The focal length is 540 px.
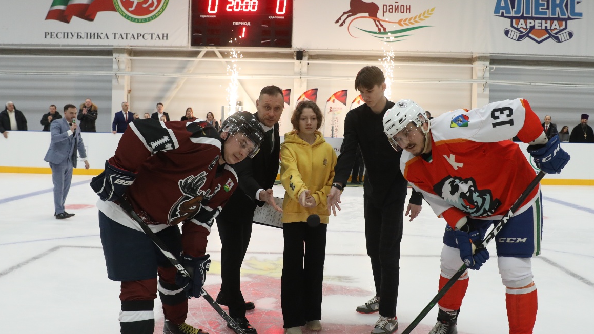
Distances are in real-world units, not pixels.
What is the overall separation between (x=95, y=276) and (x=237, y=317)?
4.92 ft

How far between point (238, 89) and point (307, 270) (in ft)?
39.3

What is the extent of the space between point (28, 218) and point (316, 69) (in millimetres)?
9565

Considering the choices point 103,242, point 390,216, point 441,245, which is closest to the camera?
point 103,242

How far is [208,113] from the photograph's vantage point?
13.3 m

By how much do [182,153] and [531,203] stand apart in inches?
55.9

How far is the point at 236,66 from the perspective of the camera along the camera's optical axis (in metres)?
14.3

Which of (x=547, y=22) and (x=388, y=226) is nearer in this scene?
(x=388, y=226)

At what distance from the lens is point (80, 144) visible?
6596mm

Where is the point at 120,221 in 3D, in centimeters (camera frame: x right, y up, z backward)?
(-66, -20, -201)

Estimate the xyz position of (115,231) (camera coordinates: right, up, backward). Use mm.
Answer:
(-675, -239, -2007)

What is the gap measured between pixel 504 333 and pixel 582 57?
1263cm

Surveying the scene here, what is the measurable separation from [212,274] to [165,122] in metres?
2.05

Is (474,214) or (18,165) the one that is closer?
(474,214)

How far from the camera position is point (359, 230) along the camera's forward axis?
19.1 feet

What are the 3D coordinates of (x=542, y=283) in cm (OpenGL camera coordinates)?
(171, -81, -371)

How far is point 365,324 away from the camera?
2914 mm

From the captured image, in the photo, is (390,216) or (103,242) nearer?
(103,242)

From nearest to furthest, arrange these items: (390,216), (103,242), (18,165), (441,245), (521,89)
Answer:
1. (103,242)
2. (390,216)
3. (441,245)
4. (18,165)
5. (521,89)

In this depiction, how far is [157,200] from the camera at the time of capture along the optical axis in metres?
2.07

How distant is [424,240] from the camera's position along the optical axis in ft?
17.4

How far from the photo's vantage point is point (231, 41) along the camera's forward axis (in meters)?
12.6

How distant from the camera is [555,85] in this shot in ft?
46.1
